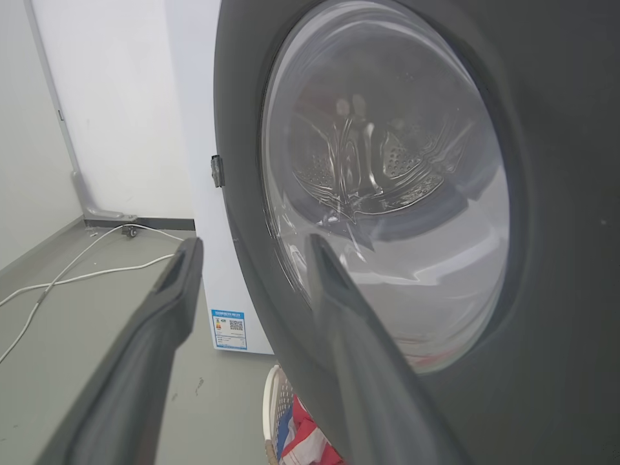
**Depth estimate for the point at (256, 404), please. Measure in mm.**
613 millimeters from the camera.

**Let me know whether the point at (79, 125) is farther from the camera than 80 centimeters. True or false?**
true

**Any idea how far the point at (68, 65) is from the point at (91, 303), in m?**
Estimated: 0.799 meters.

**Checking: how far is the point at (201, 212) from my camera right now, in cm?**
It's 51.6 centimeters away.

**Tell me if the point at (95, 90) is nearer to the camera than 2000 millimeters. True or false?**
true

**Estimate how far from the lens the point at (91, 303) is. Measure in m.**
0.846 meters.

